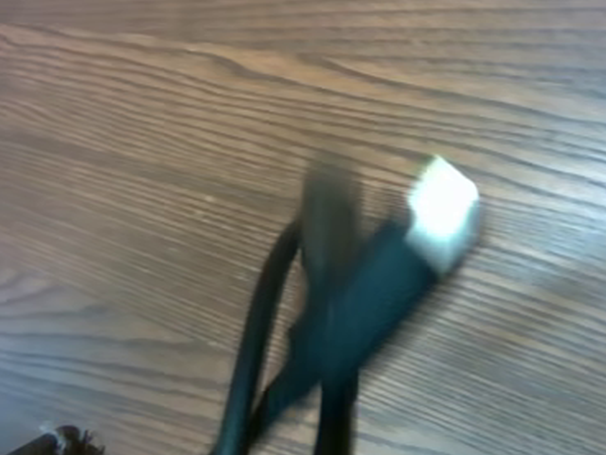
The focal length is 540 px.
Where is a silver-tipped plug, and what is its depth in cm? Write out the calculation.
Pixel: (445, 197)
Edge pixels: (410, 192), (474, 241)
Size in the image = √((474 - 410)² + (241 - 192)²) = 81 px
Actual size ≈ 3.8 cm
Distance from the camera = focal length × actual size / size in the image = 540 × 3.8 / 81 = 25.3 cm
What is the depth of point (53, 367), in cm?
34.5
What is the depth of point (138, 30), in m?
0.321
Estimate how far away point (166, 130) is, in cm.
31.1
